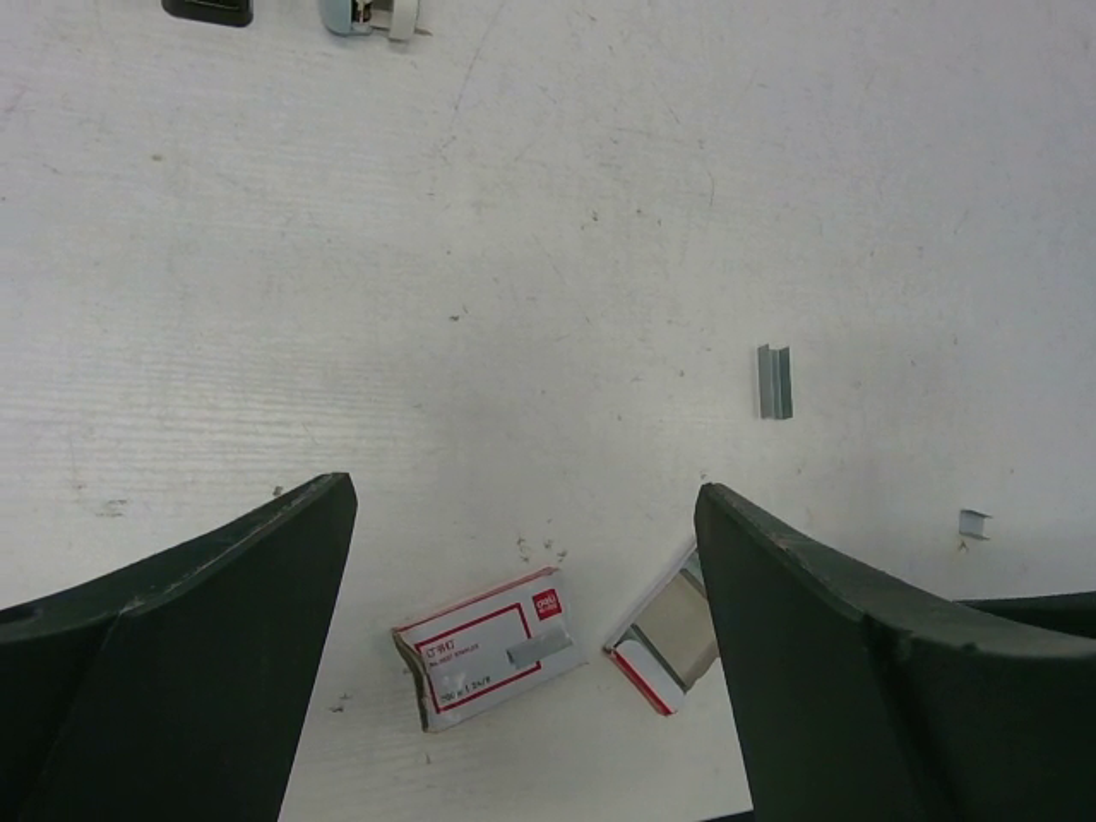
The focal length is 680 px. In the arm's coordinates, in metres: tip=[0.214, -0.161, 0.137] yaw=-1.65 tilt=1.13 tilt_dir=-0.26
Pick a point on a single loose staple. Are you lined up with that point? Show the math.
Single loose staple: pixel (975, 523)
Spot straight below the gripper: (420, 524)
Offset right in the image ≈ 0.299 m
Offset up in the image ≈ 0.009 m
Image right, in the arm's axes = (cos(yaw), sin(yaw)) = (cos(-1.65), sin(-1.65)) = (-0.079, -0.997)
Image up, in the arm's axes = (-sin(yaw), cos(yaw)) = (0.997, -0.079)
Move = offset right × image right + offset up × image up = 0.299 × (-0.079, -0.997) + 0.009 × (0.997, -0.079) = (-0.015, -0.299) m
Target = tip + move = (0.214, -0.161) + (-0.015, -0.299) = (0.199, -0.460) m
Length of the move = √((-0.015)² + (-0.299)²) = 0.299 m
Lined up (within 0.02 m)? 0.299 ≥ 0.02, so no
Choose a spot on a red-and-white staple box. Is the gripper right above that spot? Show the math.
Red-and-white staple box: pixel (488, 670)
Spot straight below the gripper: (420, 524)
Offset right in the image ≈ 0.026 m
Offset up in the image ≈ -0.053 m
Image right, in the arm's axes = (cos(yaw), sin(yaw)) = (cos(-1.65), sin(-1.65)) = (-0.079, -0.997)
Image up, in the arm's axes = (-sin(yaw), cos(yaw)) = (0.997, -0.079)
Move = offset right × image right + offset up × image up = 0.026 × (-0.079, -0.997) + (-0.053) × (0.997, -0.079) = (-0.055, -0.022) m
Target = tip + move = (0.214, -0.161) + (-0.055, -0.022) = (0.159, -0.183) m
Length of the move = √((-0.055)² + (-0.022)²) = 0.059 m
Lined up (within 0.02 m)? 0.059 ≥ 0.02, so no
